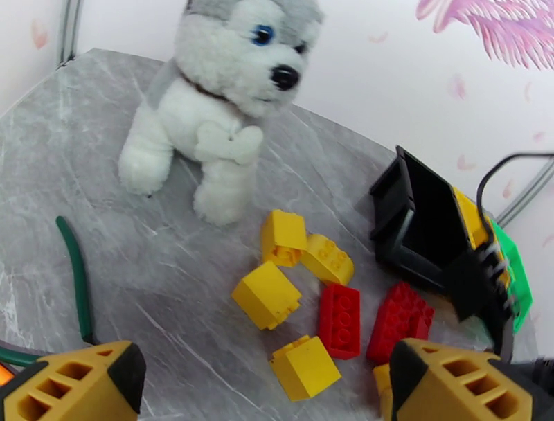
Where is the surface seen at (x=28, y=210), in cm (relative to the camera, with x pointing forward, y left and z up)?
(19.2, 21.8, 0.6)

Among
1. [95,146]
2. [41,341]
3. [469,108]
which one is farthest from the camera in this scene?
[469,108]

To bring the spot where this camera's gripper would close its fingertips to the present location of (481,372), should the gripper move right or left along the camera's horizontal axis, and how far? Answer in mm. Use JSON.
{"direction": "right", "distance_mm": 59}

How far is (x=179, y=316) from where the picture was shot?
0.203 meters

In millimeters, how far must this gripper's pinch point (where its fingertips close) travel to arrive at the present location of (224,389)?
123

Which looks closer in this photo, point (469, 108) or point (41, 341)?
point (41, 341)

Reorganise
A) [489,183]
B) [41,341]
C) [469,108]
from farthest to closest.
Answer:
1. [489,183]
2. [469,108]
3. [41,341]

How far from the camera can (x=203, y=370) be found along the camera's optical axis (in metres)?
0.184

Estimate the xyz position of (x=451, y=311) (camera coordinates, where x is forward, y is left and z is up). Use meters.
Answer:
(0.326, -0.255, -0.132)

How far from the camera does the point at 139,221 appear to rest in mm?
239

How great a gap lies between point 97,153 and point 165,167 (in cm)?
8.9

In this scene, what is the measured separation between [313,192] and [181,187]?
0.532 feet

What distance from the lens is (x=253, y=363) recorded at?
20.1 centimetres

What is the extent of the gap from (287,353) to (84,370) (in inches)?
5.74

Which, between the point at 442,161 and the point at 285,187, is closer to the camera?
the point at 285,187

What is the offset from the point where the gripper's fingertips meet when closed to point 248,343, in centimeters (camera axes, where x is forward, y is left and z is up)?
(12.1, 1.8, -5.0)

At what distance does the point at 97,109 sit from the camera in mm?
304

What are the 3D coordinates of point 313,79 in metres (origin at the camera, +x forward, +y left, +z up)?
(0.465, -0.079, 0.241)

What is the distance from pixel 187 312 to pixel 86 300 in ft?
0.259

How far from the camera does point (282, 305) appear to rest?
0.209 m

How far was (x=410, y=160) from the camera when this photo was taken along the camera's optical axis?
37.8 cm

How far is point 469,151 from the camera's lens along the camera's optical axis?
538mm

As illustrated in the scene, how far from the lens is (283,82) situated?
166 mm

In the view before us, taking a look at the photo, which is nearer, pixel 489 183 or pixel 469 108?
pixel 469 108

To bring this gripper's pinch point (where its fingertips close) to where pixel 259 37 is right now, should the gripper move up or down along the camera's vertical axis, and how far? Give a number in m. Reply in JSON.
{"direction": "up", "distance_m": 0.159}

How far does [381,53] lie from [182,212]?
1.382 feet

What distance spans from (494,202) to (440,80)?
44.8 centimetres
